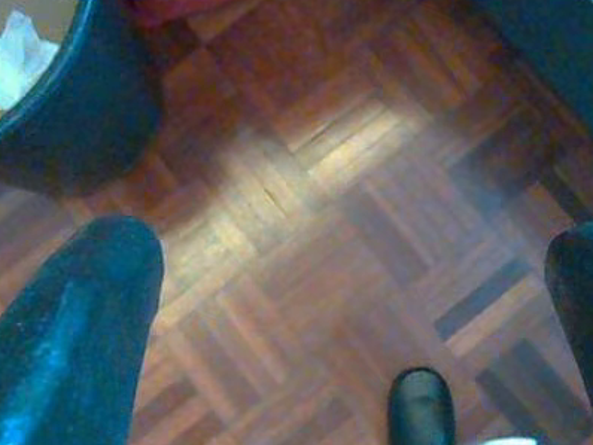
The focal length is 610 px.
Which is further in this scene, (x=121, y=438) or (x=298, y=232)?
(x=298, y=232)

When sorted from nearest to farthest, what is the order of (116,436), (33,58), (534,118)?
1. (116,436)
2. (33,58)
3. (534,118)

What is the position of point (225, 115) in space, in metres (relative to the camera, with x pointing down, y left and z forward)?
(-0.128, 0.084, 0.724)

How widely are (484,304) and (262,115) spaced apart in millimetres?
336

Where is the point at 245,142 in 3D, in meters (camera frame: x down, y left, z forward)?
(-0.096, 0.061, 0.718)

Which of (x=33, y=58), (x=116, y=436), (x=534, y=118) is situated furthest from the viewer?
(x=534, y=118)

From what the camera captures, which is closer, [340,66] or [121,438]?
[121,438]

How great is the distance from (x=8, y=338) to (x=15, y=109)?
41.3 centimetres

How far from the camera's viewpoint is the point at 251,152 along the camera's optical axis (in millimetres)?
716

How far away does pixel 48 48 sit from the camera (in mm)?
621

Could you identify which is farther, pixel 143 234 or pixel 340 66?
pixel 340 66

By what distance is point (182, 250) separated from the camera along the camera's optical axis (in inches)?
27.86

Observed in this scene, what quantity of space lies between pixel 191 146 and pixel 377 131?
221 mm

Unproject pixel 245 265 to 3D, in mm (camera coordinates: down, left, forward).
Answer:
(49, 59, 700)

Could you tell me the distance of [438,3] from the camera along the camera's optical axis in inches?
28.39

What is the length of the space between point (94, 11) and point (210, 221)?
304mm

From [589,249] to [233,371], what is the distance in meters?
0.628

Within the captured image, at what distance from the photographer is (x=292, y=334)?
68.6 cm

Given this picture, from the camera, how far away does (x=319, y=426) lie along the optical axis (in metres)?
0.670

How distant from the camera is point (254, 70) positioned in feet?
2.391

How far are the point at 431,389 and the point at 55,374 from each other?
0.623 m

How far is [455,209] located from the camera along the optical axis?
2.263 feet

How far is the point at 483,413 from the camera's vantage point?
0.659 meters
